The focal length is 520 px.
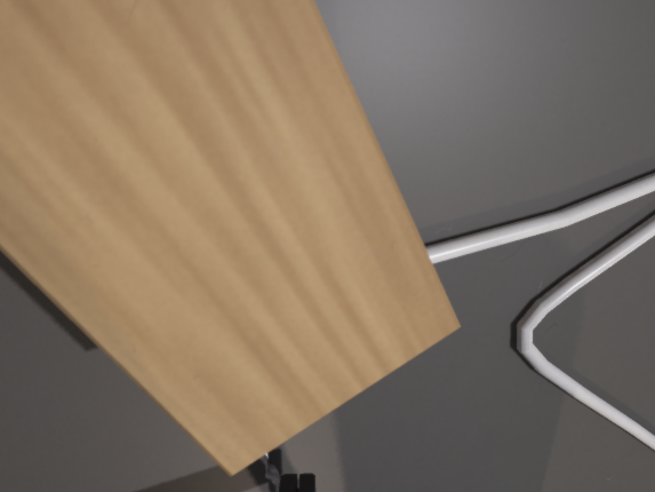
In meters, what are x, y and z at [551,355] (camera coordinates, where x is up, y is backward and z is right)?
(-0.033, -0.157, 0.068)

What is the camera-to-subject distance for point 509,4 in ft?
0.354

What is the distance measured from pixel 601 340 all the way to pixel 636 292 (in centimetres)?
1.8

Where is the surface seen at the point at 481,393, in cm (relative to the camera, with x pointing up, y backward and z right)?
(-4.4, -15.4, 4.6)

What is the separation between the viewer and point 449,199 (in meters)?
0.123

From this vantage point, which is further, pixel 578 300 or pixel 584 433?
pixel 584 433

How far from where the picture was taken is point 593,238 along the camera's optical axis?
0.469 ft

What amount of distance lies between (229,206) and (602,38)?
104 millimetres

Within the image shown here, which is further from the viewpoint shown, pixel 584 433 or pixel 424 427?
pixel 584 433

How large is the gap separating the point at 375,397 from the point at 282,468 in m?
0.032

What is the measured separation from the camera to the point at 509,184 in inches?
4.97

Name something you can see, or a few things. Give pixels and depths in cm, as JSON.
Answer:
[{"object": "block", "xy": [197, 195], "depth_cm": 5.6}]

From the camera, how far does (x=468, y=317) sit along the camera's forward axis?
0.459 ft

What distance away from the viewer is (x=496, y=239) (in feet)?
0.414

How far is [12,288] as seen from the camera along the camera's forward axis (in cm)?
9.9

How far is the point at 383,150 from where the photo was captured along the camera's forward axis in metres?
0.112

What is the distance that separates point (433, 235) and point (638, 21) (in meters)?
0.067
